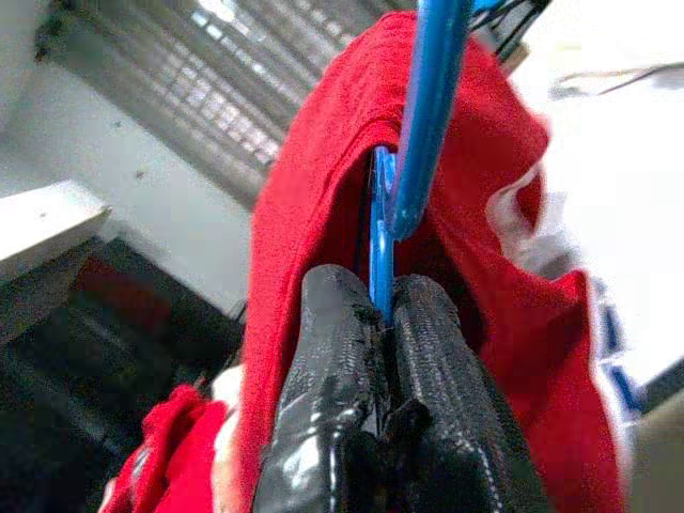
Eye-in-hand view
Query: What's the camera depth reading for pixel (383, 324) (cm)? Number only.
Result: 7.6
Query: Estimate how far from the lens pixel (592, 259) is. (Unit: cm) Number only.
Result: 30.7
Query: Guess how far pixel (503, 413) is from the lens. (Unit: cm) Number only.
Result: 6.1
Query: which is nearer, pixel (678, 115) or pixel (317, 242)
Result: pixel (317, 242)
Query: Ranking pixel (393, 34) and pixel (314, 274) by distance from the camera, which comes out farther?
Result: pixel (393, 34)
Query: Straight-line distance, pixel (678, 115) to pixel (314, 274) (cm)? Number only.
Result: 38.2
